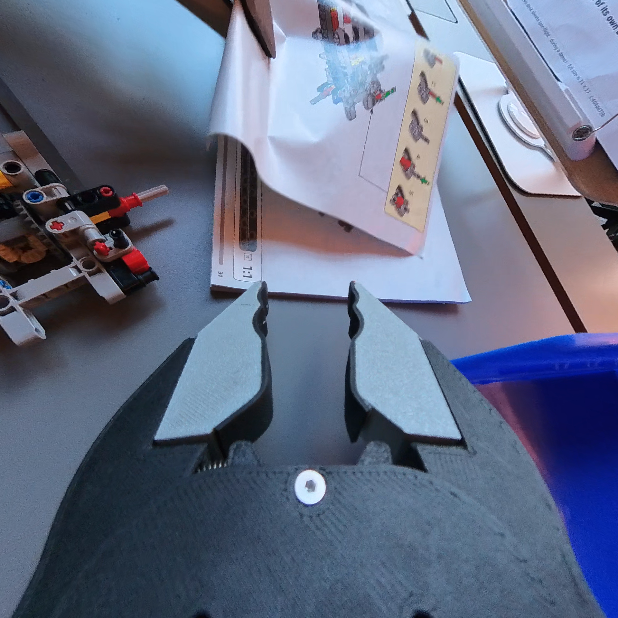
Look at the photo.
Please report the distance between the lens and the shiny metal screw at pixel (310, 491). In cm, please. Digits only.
5.3
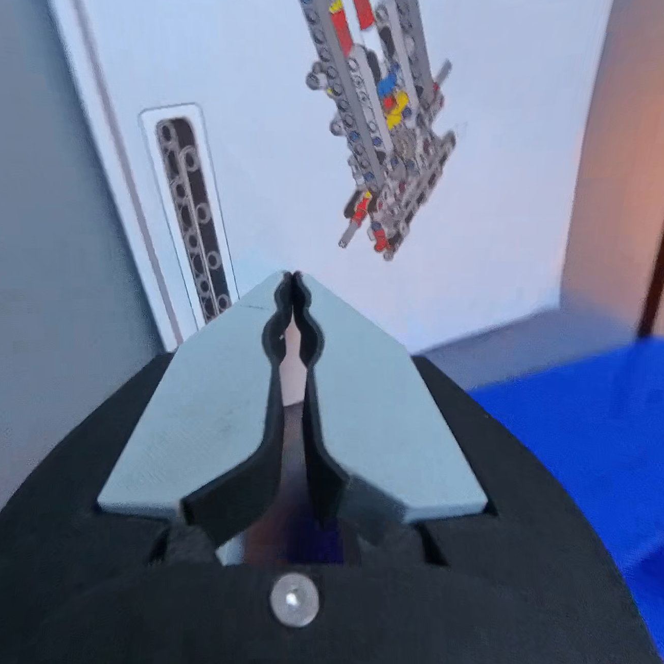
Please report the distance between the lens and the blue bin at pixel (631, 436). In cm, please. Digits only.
20.3
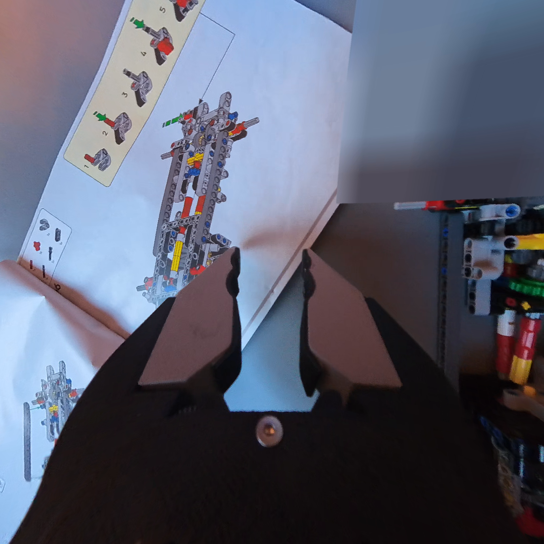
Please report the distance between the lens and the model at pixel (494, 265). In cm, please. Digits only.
12.7
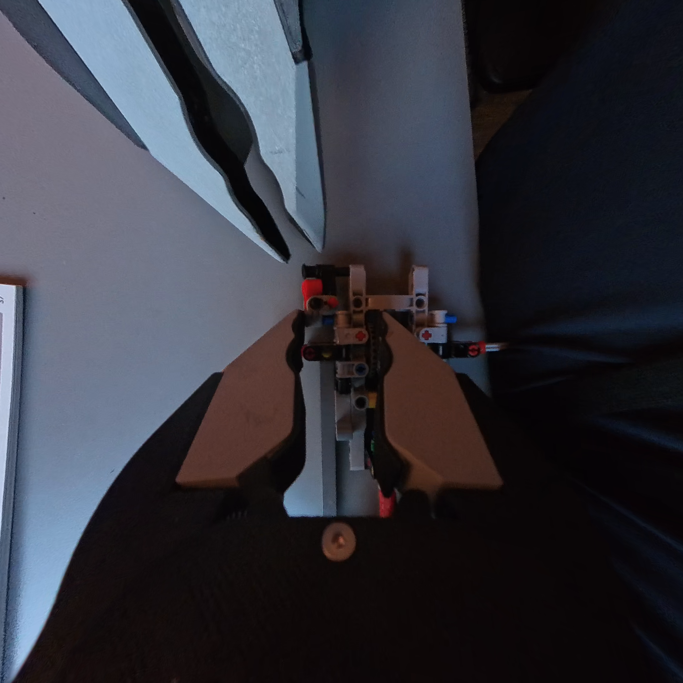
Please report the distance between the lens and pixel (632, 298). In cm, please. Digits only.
9.0
